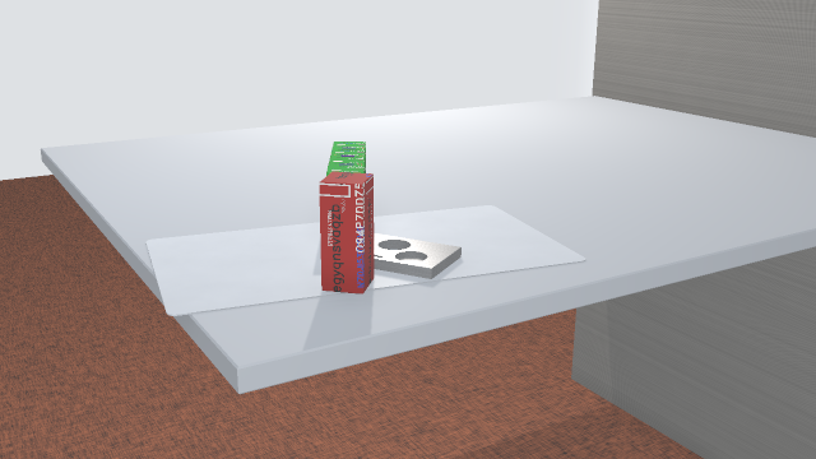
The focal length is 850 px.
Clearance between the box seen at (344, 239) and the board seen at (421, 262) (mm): 30 millimetres
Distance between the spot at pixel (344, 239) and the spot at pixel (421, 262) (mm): 119 millimetres
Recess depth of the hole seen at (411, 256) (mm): 7 millimetres
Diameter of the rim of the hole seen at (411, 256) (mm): 40 millimetres
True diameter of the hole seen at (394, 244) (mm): 42 millimetres
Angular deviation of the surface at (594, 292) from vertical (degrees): 0 degrees
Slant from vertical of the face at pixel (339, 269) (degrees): 0 degrees
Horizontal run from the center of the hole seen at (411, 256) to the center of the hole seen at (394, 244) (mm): 49 millimetres
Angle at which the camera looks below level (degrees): 17 degrees
